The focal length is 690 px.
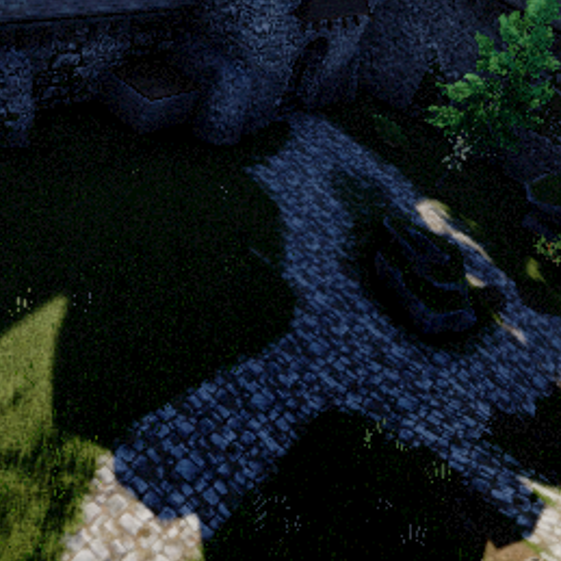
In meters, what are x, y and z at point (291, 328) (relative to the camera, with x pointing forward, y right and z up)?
(20.59, 0.34, -1.17)

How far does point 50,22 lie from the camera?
69.6ft

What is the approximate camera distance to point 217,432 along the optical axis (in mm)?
17152

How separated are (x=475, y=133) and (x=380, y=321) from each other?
10.4 meters

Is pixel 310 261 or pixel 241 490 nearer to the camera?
pixel 241 490

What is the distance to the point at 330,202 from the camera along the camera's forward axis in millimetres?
26928

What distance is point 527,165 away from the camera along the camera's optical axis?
3580cm

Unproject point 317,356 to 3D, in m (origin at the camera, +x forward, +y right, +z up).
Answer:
(20.07, 1.05, -1.90)

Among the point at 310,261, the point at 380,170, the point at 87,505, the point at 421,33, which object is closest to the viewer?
the point at 87,505

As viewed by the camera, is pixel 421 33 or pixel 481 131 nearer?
pixel 481 131

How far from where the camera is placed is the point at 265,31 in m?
25.6

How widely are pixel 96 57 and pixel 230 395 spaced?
13842mm

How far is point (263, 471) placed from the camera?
16873 mm

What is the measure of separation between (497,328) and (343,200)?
24.6 ft

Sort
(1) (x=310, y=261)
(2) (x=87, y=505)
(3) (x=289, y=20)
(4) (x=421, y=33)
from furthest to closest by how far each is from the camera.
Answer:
(4) (x=421, y=33)
(3) (x=289, y=20)
(1) (x=310, y=261)
(2) (x=87, y=505)

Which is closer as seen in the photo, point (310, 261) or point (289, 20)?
point (310, 261)

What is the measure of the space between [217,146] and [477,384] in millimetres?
13008

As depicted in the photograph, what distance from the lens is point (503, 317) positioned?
25.1 m

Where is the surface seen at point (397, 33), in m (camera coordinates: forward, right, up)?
(36.69, 6.59, 13.85)

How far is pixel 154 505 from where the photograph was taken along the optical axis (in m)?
15.3

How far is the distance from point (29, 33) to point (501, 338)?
1836 centimetres

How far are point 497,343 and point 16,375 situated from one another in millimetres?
14906

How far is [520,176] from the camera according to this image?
3621 cm
